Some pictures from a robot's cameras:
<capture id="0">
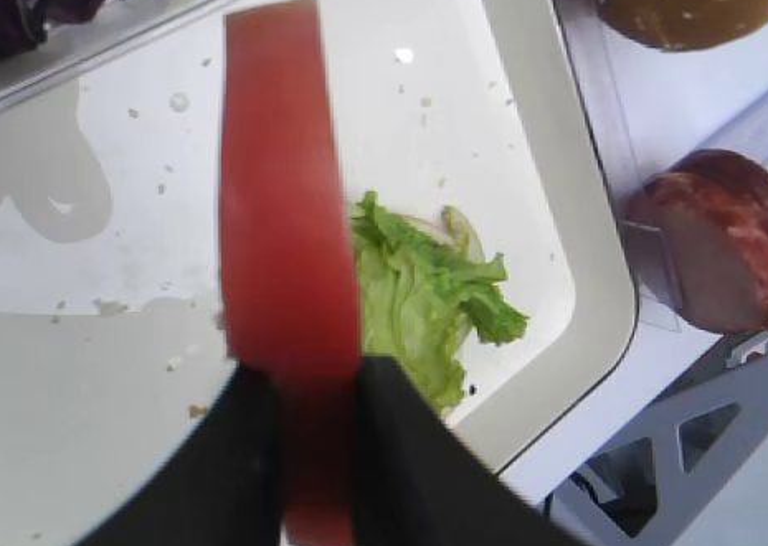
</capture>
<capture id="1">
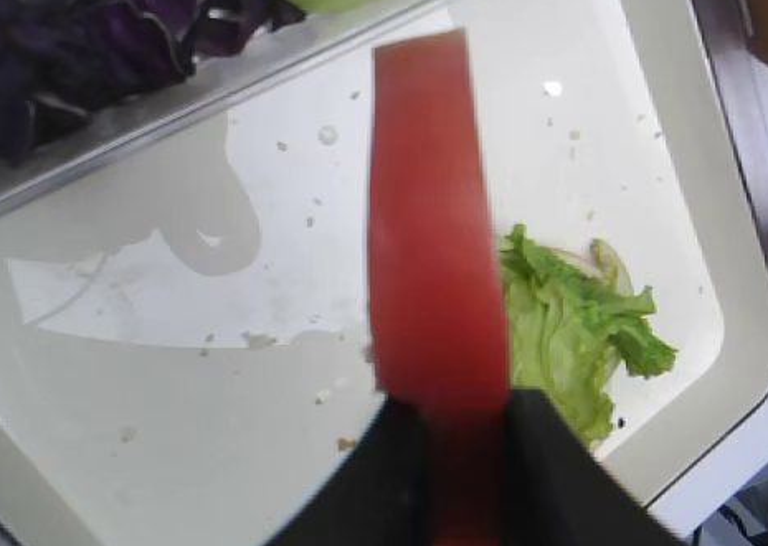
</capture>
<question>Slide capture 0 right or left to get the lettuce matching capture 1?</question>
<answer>right</answer>
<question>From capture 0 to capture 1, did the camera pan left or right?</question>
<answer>left</answer>
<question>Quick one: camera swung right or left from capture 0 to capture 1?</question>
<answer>left</answer>
